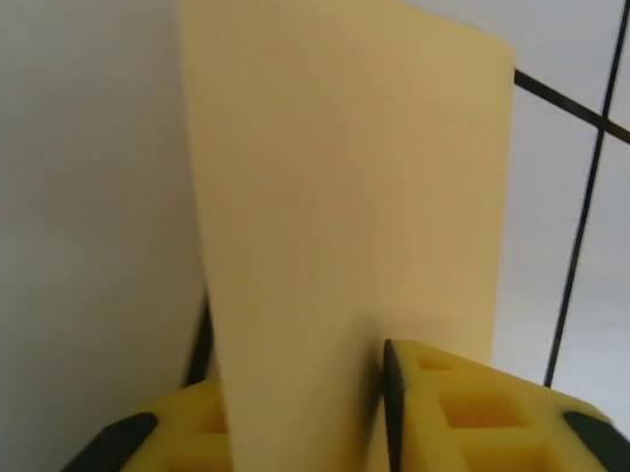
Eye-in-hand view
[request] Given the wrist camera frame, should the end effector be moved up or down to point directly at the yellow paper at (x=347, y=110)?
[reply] That's a move up.
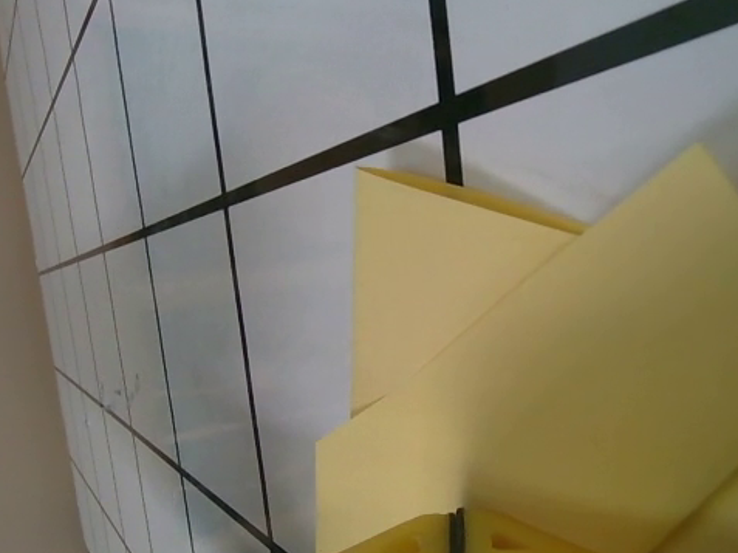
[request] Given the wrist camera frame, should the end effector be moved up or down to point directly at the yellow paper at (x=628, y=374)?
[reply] That's a move up.
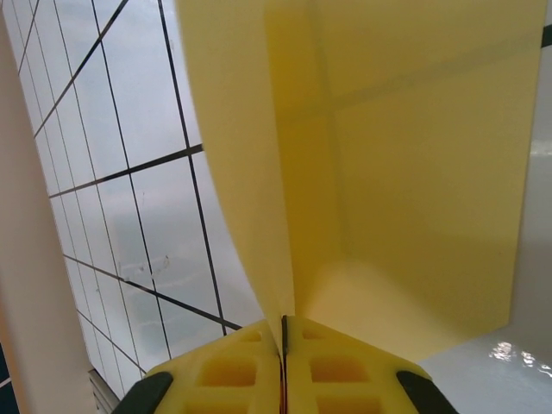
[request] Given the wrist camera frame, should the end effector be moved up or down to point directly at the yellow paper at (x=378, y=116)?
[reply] That's a move up.
